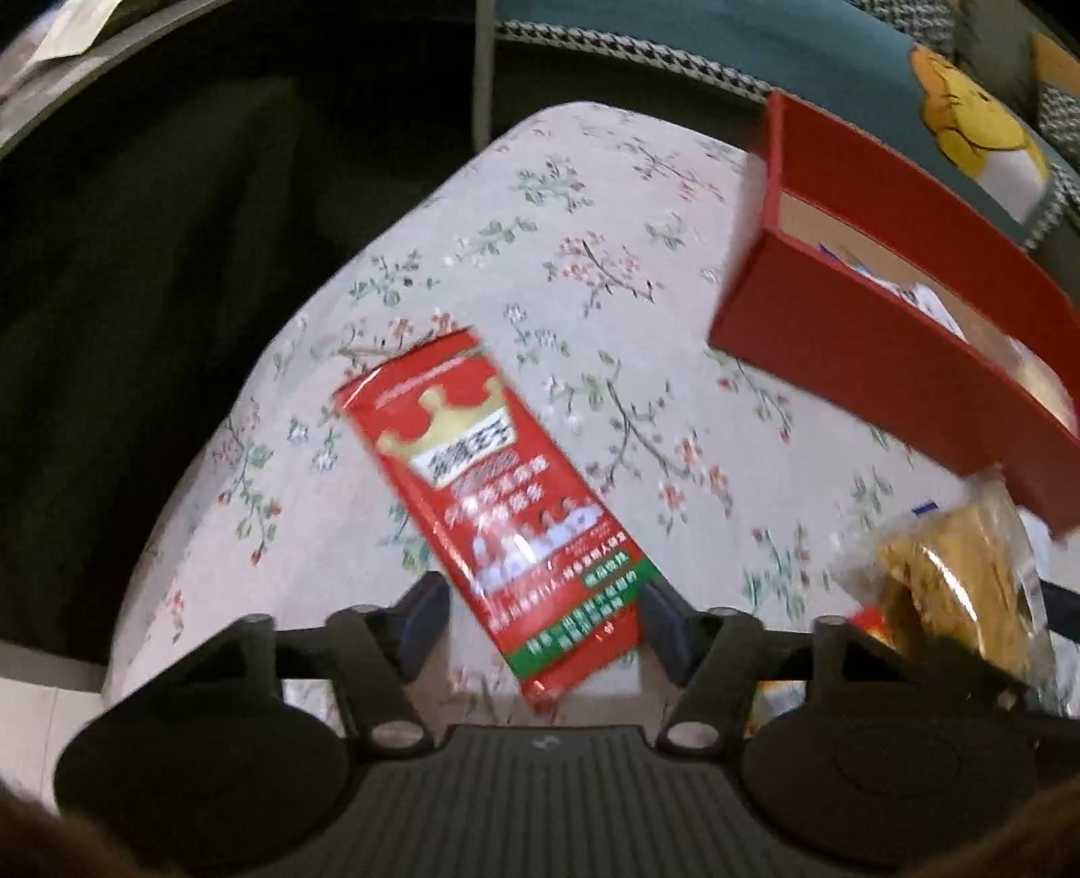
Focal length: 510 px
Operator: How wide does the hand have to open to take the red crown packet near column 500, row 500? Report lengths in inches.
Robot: About 2.2 in across.
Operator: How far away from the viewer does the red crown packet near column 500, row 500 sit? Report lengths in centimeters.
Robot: It's about 16.5 cm away.
